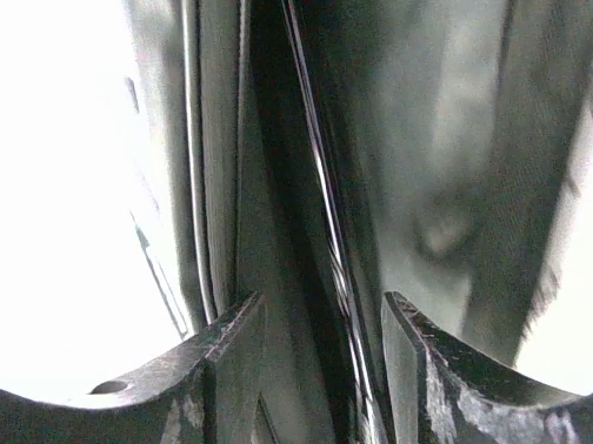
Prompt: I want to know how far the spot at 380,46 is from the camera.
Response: 0.134 m

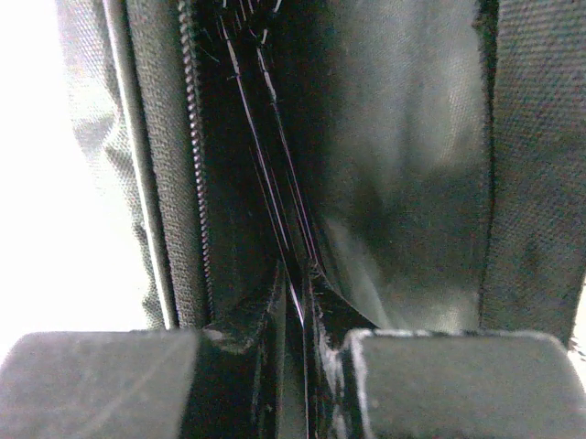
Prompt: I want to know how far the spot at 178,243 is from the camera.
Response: 0.091 m

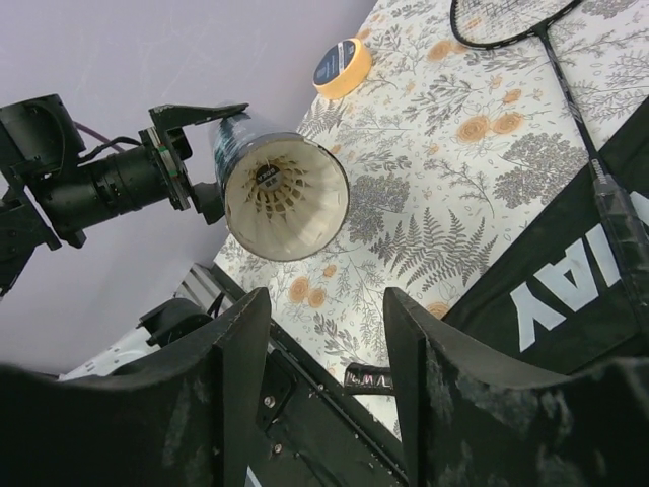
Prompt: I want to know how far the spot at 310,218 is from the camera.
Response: 0.229 m

